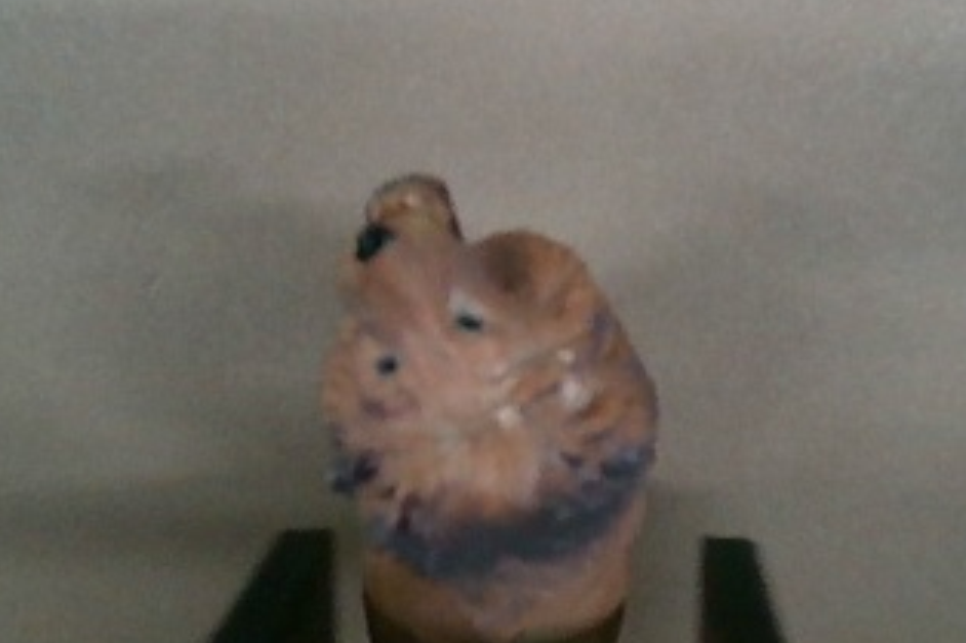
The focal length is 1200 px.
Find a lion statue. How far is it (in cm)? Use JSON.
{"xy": [493, 493], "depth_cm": 11.0}
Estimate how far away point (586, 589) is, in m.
0.12
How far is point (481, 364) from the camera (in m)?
0.11
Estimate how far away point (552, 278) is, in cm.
11.4
